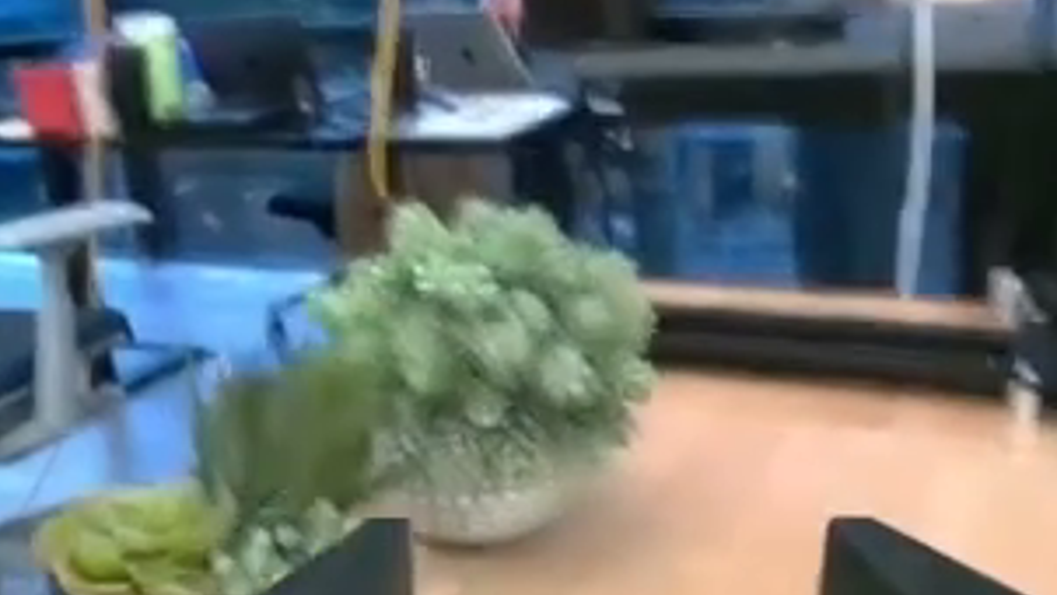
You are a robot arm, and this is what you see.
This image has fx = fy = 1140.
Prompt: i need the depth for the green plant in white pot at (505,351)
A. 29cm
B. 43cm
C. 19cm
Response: B

